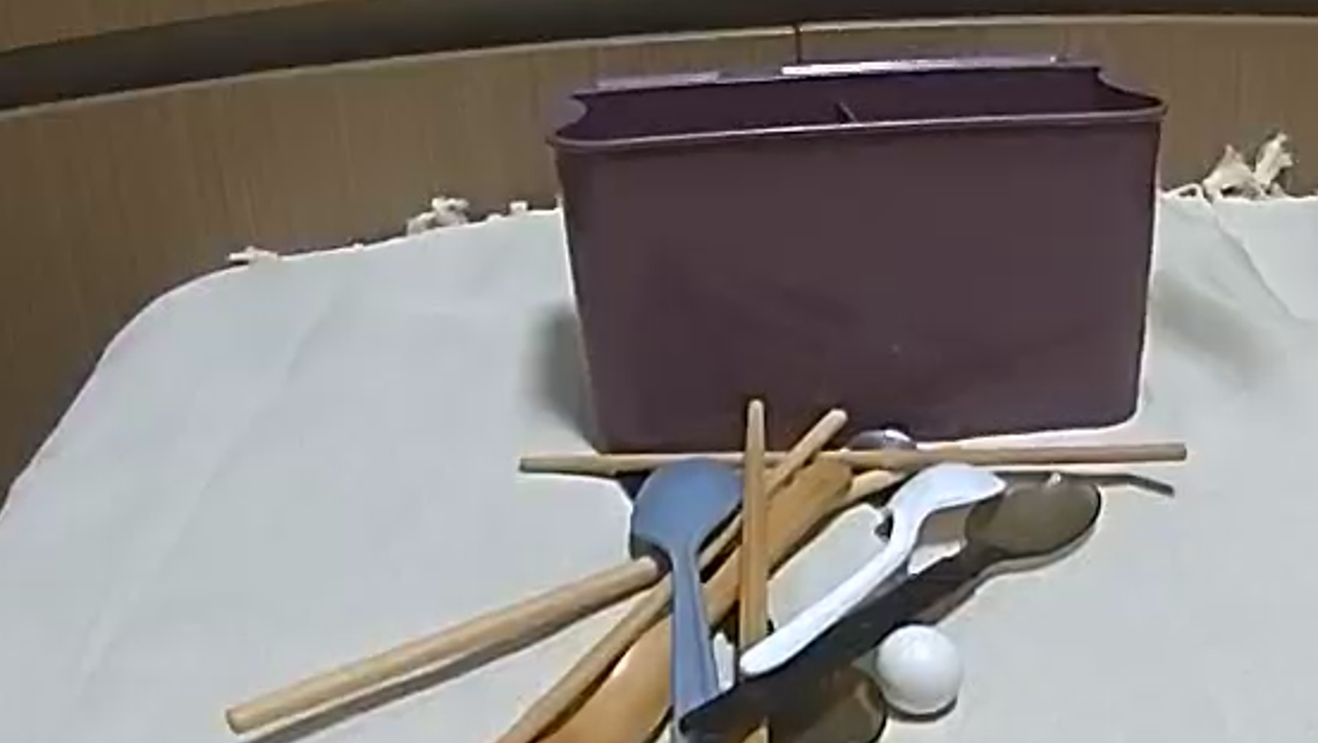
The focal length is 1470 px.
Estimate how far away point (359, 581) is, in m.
0.413
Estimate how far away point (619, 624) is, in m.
0.370
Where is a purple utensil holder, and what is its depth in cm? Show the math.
Location: (913, 247)
Endpoints: (571, 264), (1149, 239)
Span in pixels = √((1149 − 571)² + (264 − 239)²) = 579 px
Real span ≈ 17.8 cm
Distance from the camera = focal length × real span ÷ span in pixels = 1470 × 17.8 ÷ 579 = 45.2 cm
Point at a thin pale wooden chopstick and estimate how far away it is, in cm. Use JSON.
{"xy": [540, 612], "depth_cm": 38.2}
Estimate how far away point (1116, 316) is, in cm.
45.2
